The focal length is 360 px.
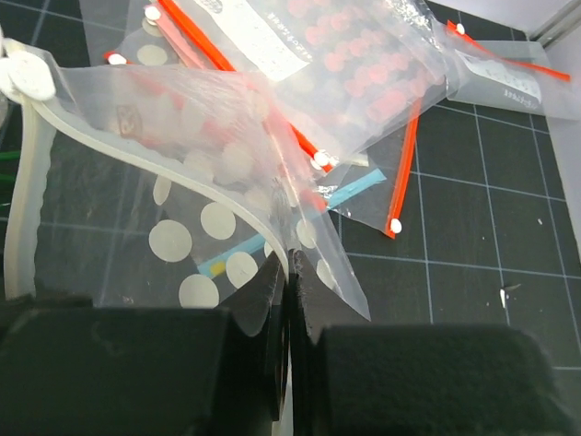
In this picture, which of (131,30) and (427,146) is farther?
(427,146)

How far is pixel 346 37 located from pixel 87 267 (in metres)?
0.382

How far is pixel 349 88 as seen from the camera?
0.425 m

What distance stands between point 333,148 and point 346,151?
1.6 cm

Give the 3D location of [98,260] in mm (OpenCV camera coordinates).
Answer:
(-145, 32, 272)

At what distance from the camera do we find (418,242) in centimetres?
39.9

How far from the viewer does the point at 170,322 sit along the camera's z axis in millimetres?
35

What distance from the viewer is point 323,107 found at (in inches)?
16.01

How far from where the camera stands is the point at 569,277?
450 millimetres

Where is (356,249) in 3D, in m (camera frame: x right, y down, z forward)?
(0.069, 0.032, 0.374)

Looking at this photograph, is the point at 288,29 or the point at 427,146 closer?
the point at 288,29

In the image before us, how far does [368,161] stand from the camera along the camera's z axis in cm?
40.6

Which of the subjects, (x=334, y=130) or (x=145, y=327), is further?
(x=334, y=130)

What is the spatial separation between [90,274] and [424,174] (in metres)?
0.363

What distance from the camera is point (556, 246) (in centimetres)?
46.1

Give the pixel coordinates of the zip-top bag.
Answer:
(195, 228)

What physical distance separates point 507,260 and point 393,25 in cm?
32.9

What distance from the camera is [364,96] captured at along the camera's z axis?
0.427 meters
